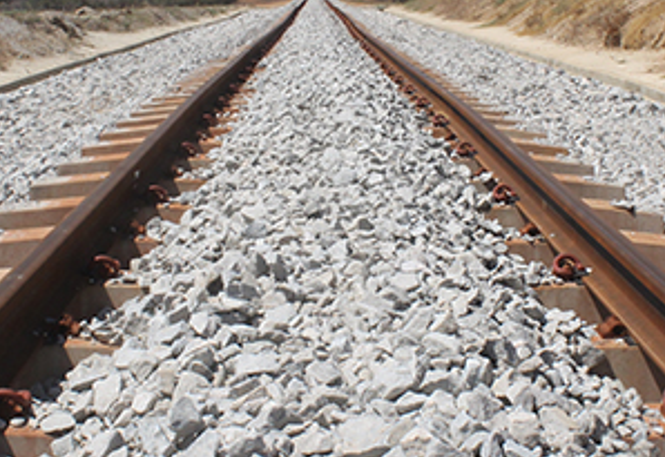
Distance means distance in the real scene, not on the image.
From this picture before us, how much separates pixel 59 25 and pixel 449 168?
2024cm

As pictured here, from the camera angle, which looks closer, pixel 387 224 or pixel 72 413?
pixel 72 413

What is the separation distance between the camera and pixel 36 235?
461cm

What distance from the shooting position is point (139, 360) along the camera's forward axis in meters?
3.23

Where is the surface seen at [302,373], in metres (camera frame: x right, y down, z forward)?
(-0.10, 0.49, 3.11)

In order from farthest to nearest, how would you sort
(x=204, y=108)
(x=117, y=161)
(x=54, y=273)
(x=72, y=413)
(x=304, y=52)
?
1. (x=304, y=52)
2. (x=204, y=108)
3. (x=117, y=161)
4. (x=54, y=273)
5. (x=72, y=413)

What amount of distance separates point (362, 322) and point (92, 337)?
1.10 metres

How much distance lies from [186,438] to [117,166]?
3635 millimetres

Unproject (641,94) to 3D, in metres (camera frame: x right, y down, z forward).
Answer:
(4.24, -1.84, 12.17)

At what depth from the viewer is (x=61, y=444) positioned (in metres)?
2.84

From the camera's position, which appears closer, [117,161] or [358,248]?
[358,248]

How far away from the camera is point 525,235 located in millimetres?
4870

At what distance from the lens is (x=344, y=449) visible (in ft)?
8.61

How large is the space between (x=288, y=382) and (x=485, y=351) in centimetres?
72

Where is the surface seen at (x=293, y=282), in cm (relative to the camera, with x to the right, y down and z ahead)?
(-17, 23, 391)

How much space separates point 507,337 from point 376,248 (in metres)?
1.04

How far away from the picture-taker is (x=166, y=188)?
5.94 metres

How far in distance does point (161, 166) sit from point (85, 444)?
3.66 m

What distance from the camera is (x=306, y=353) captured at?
3.23 meters

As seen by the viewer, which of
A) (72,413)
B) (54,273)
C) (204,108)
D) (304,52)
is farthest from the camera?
(304,52)

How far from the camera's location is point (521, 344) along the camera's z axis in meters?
3.28

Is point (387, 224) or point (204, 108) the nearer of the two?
point (387, 224)

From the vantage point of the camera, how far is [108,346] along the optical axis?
3.47 meters
